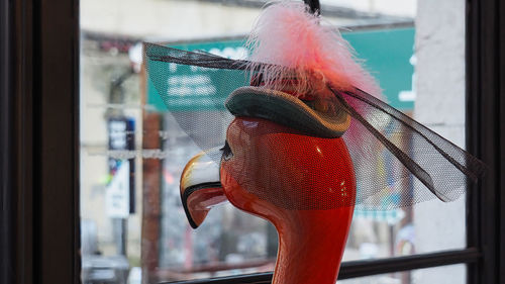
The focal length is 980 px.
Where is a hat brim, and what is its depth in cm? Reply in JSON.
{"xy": [288, 111], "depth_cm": 136.5}
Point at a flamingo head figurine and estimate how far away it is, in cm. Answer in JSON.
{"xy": [284, 178], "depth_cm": 137.0}
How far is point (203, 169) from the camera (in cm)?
148.6
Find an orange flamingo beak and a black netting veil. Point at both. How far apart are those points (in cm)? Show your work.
Orange flamingo beak: pixel (200, 188), depth ≈ 149.1 cm
Black netting veil: pixel (369, 134), depth ≈ 144.0 cm
Difference in the image plane ≈ 26.3 cm
Depth difference = 149.1 - 144.0 = 5.1 cm
Distance = √(difference in the image plane² + depth difference²) = √(26.3² + 5.1²) = 26.8 cm
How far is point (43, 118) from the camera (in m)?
1.661
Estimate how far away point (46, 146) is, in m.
1.669
